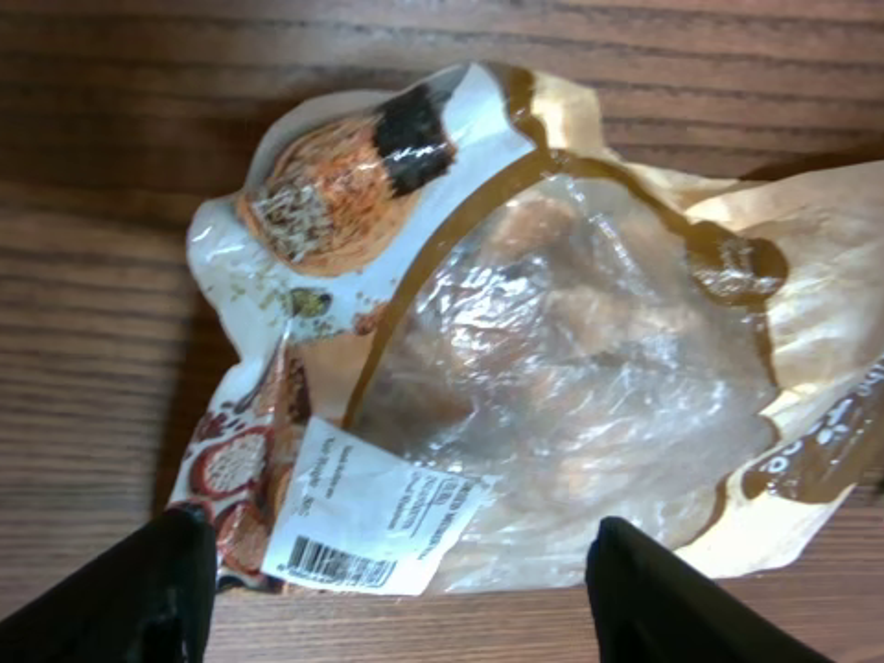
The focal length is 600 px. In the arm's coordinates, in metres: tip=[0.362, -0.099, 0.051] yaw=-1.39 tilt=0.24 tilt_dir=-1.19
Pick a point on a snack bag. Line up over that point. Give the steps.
Snack bag: pixel (566, 337)
Going straight down, the gripper lands at: (358, 441)
Gap right in the picture ≈ 0.052 m
Gap up in the picture ≈ 0.013 m
Picture right, in the arm's axes = (cos(yaw), sin(yaw)) = (cos(-1.39), sin(-1.39)) = (0.180, -0.984)
Picture up, in the arm's axes = (-sin(yaw), cos(yaw)) = (0.984, 0.180)
Move = gap right × picture right + gap up × picture up = 0.052 × (0.180, -0.984) + 0.013 × (0.984, 0.180) = (0.022, -0.049) m
New position = tip + move = (0.362, -0.099) + (0.022, -0.049) = (0.384, -0.148) m
Length of the move = √(0.022² + (-0.049)²) = 0.054 m
Lined up before moving (within 0.02 m)? 0.054 ≥ 0.02, so no
